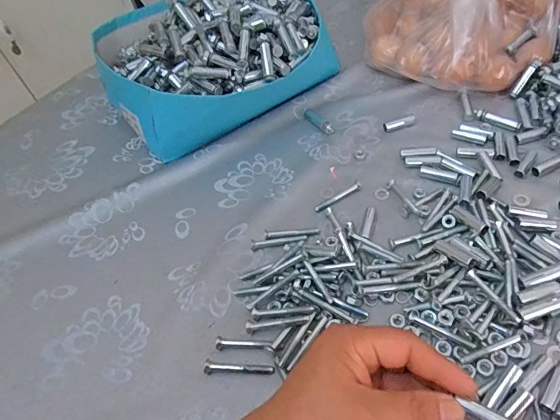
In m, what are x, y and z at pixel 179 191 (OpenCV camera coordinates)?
(-0.111, -0.021, 0.496)

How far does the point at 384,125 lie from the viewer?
50.4 cm

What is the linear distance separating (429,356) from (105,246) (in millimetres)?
346

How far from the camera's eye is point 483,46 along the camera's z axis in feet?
1.562

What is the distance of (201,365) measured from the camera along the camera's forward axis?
1.182 ft

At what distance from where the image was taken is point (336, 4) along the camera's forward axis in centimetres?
72.3

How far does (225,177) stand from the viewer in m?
0.500

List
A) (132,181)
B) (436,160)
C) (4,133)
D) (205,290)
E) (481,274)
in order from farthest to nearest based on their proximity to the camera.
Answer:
1. (4,133)
2. (132,181)
3. (436,160)
4. (205,290)
5. (481,274)

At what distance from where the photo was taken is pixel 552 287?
32.7 cm

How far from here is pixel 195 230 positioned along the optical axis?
459 millimetres

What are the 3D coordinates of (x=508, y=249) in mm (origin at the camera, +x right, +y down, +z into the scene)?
(205, 35, 361)

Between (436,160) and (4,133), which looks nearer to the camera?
(436,160)

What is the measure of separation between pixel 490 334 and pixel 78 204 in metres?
0.445

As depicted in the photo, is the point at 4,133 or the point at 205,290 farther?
the point at 4,133

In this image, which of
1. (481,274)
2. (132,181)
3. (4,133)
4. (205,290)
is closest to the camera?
(481,274)

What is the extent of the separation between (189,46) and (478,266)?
40.3 cm

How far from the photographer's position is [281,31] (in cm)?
49.2

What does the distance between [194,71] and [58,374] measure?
321mm

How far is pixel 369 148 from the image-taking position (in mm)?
492

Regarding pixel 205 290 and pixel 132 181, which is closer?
pixel 205 290

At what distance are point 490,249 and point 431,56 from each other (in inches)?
10.76

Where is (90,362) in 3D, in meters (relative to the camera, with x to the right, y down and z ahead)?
(-0.158, 0.129, 0.384)

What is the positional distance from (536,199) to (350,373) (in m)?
0.292
